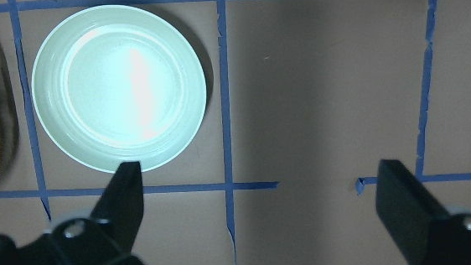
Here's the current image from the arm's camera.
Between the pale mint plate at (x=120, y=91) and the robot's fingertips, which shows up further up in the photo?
the pale mint plate at (x=120, y=91)
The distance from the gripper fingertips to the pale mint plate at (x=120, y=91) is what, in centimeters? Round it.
33
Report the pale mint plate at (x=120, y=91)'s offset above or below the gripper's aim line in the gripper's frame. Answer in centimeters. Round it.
down 4
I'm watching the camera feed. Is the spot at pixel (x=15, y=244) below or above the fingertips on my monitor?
below
